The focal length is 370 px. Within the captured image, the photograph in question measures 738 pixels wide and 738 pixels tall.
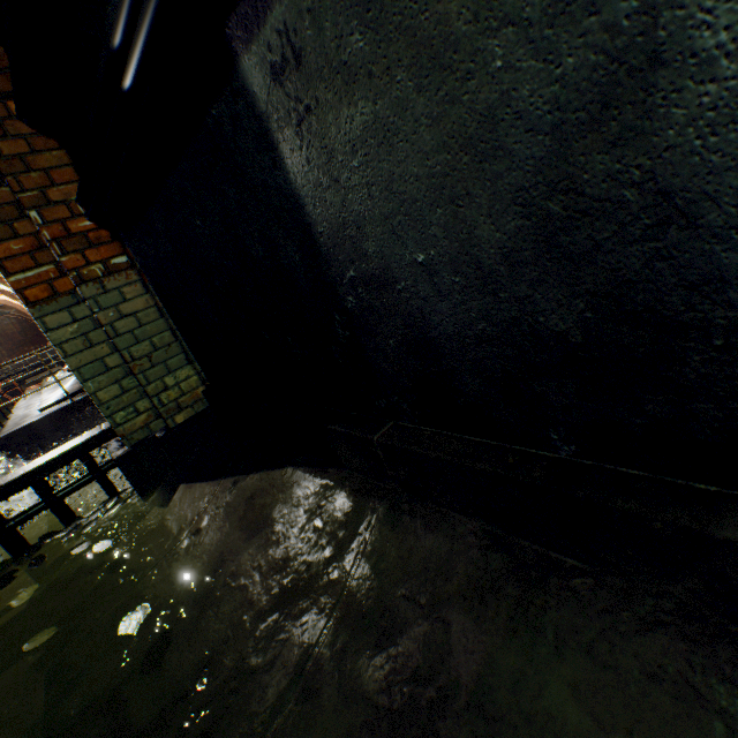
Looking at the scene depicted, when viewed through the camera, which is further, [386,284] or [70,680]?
[70,680]

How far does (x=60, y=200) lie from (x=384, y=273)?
2.43 meters

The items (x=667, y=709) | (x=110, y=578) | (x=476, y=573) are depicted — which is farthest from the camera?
(x=110, y=578)

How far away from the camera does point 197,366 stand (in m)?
2.90

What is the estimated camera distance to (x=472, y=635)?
93 centimetres

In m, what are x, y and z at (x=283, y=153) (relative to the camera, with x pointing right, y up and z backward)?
(-0.24, 0.61, -1.04)

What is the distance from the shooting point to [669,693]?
0.68m

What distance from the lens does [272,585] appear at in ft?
4.80

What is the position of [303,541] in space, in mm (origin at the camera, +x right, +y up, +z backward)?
(-265, -700, -1499)

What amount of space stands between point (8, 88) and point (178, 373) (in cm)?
184

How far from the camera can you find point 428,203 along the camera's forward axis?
0.81 metres

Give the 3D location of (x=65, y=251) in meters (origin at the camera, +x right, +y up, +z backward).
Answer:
(-1.88, 0.72, -2.28)

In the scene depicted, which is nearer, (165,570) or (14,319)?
(165,570)

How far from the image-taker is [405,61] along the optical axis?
694mm

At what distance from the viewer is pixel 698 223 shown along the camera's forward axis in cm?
53

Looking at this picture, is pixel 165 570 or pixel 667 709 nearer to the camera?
pixel 667 709

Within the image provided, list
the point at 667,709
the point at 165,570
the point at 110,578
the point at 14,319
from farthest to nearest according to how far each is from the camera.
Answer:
1. the point at 14,319
2. the point at 110,578
3. the point at 165,570
4. the point at 667,709

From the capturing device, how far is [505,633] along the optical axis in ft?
2.92

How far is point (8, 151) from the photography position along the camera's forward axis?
2.11 m

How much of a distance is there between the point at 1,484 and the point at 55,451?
338mm

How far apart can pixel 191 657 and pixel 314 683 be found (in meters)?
0.62

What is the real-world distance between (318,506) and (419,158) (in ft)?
4.31

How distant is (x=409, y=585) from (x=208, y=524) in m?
1.37
